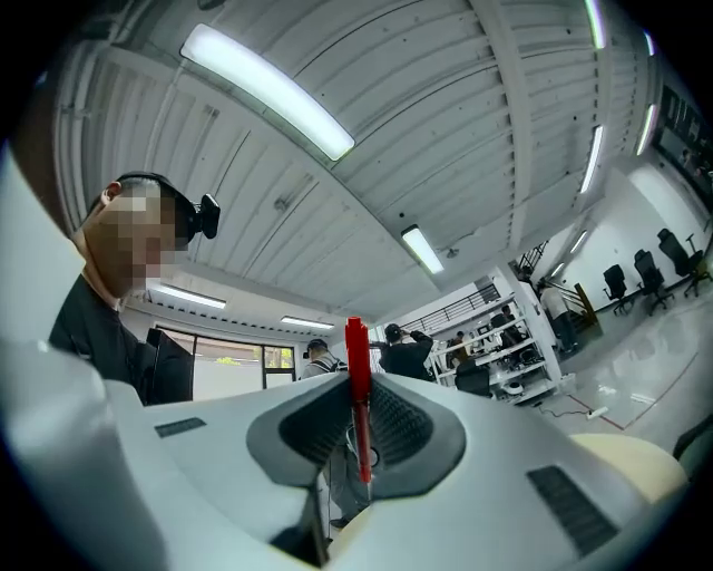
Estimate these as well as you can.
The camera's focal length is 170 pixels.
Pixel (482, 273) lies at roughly 311.0 centimeters from the camera.
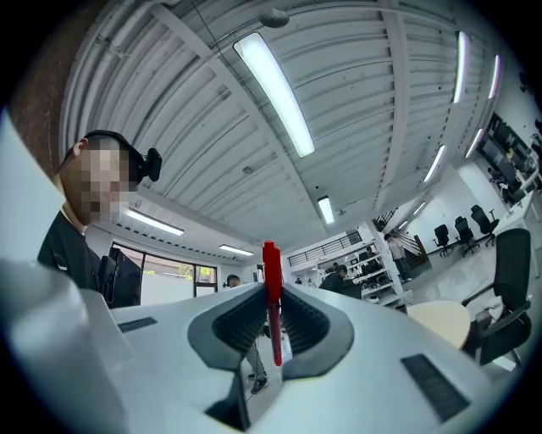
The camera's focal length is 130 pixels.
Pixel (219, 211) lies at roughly 235.2 centimeters from the camera.
